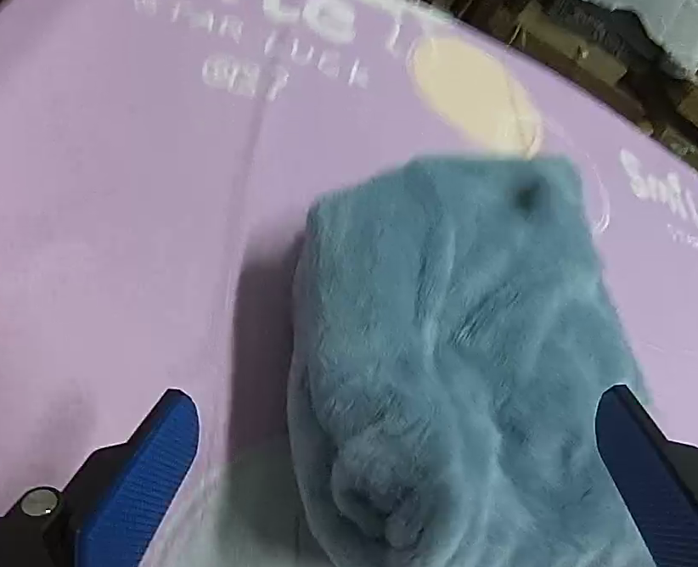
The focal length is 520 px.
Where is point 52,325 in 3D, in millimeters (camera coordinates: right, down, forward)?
(-125, 19, 195)

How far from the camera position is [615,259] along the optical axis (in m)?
0.445

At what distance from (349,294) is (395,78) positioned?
27.7 cm

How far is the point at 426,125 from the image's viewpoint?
1.310 ft

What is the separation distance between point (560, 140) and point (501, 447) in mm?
415

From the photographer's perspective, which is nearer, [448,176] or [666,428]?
[448,176]

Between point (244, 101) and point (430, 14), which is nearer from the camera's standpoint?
point (244, 101)

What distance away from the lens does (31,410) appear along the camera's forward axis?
0.574ft

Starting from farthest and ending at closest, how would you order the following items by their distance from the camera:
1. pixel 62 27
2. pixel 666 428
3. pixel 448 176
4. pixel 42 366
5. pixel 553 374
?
pixel 666 428 → pixel 62 27 → pixel 448 176 → pixel 553 374 → pixel 42 366

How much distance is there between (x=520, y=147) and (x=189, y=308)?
0.350 m

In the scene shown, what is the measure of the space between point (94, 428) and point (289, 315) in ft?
0.358

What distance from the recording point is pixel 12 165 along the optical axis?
0.216 meters

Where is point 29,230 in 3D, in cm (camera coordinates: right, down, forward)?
(-14.7, -2.1, 20.8)

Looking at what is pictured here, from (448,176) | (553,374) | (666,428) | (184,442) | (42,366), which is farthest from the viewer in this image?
(666,428)

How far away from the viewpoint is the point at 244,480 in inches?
7.98

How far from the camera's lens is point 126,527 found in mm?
81

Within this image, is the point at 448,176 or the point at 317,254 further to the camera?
the point at 448,176

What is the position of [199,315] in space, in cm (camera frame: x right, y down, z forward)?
(-6.8, 1.5, 23.2)

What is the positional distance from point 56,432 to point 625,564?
23.8 cm

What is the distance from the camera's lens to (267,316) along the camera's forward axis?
0.250 metres

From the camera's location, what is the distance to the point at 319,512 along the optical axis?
0.564ft

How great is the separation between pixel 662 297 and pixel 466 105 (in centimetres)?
27.5

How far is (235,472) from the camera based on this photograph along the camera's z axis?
20.3 centimetres
